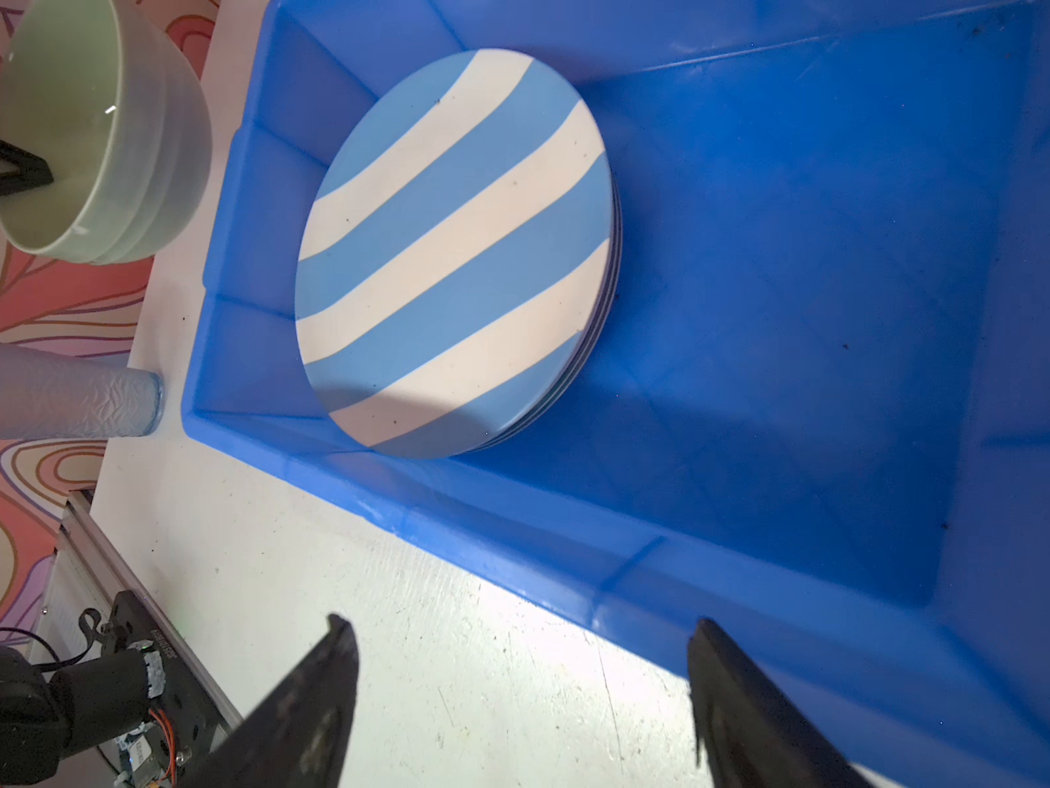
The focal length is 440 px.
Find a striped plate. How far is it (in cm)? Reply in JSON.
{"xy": [458, 255], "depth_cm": 22.8}
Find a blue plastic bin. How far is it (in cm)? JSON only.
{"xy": [856, 450], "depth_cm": 17.0}
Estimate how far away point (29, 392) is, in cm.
38.3
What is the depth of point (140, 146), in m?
0.253
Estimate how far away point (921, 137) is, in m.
0.171
